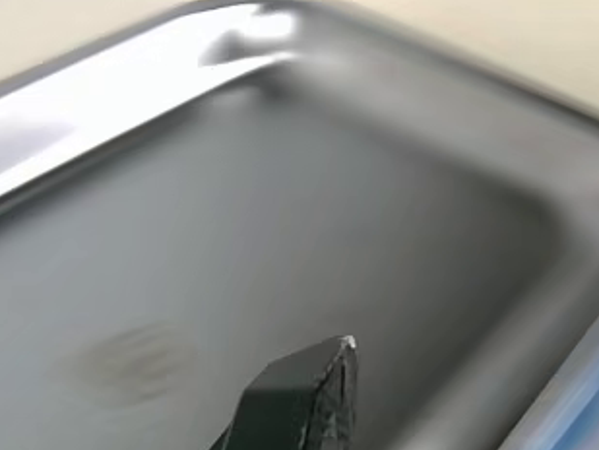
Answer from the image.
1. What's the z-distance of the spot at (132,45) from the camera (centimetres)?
Maybe 29.6 cm.
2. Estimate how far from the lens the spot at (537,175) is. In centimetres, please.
I'd say 26.0 cm.
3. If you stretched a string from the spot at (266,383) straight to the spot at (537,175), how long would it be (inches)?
Best guess: 8.0 in.
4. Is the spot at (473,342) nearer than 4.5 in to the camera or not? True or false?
False.
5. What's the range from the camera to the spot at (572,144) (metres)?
About 0.254 m from the camera.
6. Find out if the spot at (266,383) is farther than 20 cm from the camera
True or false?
False.
